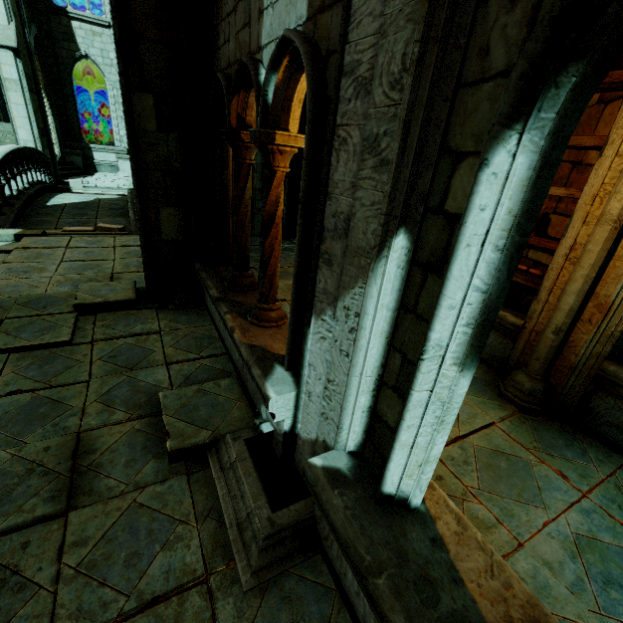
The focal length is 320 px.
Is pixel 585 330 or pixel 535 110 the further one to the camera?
pixel 585 330

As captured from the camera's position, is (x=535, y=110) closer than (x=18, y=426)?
Yes

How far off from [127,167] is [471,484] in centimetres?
2351

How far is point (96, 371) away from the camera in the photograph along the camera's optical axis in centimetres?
366

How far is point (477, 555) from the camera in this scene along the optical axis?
1586 millimetres

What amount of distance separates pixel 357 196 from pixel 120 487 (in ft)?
8.97

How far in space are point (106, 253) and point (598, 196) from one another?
8.36m

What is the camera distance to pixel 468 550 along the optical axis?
1.60m

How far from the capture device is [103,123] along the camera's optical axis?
2488cm

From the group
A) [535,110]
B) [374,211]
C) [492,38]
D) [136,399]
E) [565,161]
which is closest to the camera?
[535,110]

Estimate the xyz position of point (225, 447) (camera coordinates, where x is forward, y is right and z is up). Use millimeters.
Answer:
(2730, -732, -1160)

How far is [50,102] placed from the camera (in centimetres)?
1693

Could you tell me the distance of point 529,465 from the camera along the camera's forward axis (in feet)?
10.3

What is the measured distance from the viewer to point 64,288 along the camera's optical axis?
5255mm

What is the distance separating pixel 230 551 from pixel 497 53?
117 inches

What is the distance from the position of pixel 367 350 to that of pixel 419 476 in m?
0.68

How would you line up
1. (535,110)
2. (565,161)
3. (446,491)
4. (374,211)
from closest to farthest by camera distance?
(535,110) → (374,211) → (446,491) → (565,161)

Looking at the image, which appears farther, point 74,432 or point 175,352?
point 175,352

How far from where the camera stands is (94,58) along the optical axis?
683 inches

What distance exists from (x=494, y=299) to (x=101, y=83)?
32705mm

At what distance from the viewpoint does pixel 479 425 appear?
3491mm

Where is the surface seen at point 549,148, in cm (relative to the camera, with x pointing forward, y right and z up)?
(96, 73, 50)

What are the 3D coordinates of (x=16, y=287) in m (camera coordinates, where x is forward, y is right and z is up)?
(5.16, -4.74, 0.39)
